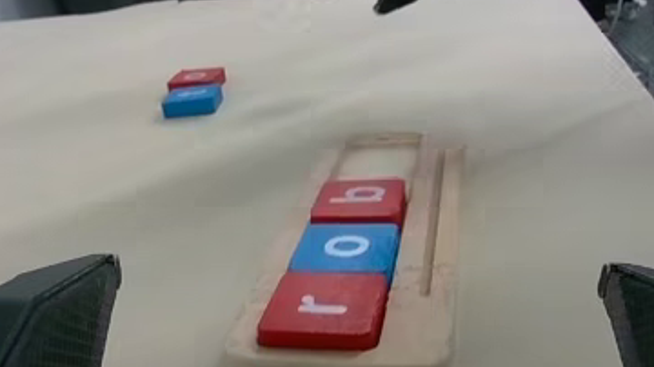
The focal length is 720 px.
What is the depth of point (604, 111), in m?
0.352
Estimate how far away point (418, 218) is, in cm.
26.1
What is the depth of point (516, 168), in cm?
30.6
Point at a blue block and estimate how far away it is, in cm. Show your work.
Location: (329, 246)
Endpoints: (299, 242), (397, 254)
Span in the image = sqrt((397 - 299)^2 + (254 - 242)^2) = 99 px
Physical span ≈ 3.4 cm
Distance from the camera = focal length * physical span / span in the image = 720 * 3.4 / 99 = 24.7 cm
